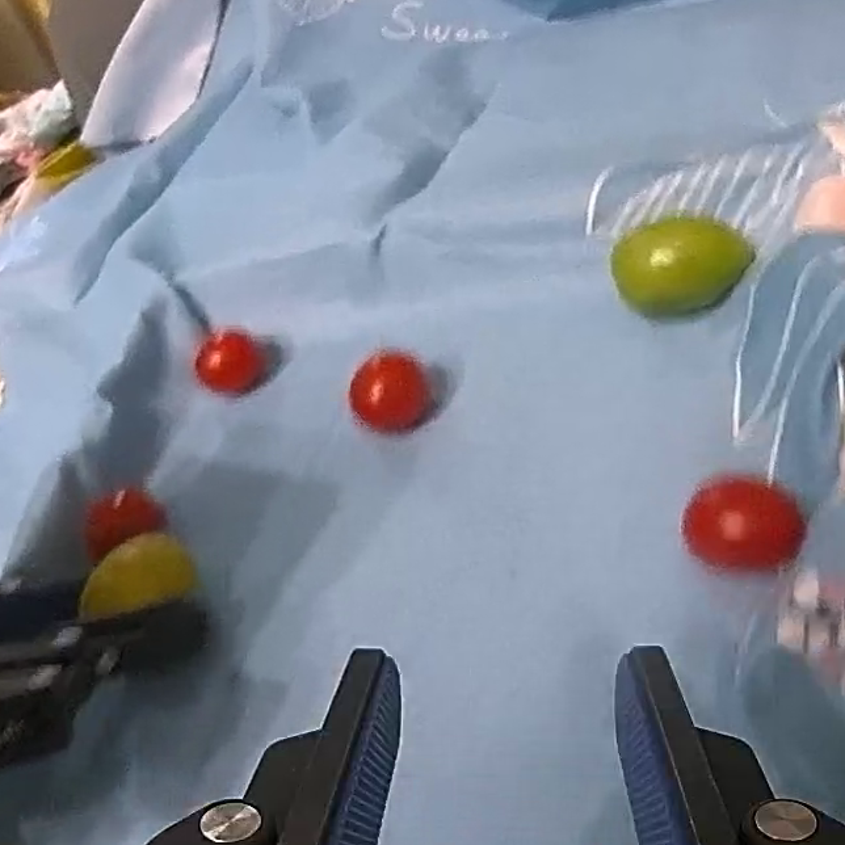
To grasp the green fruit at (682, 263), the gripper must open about 5 centimetres.
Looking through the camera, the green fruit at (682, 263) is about 25 centimetres away.
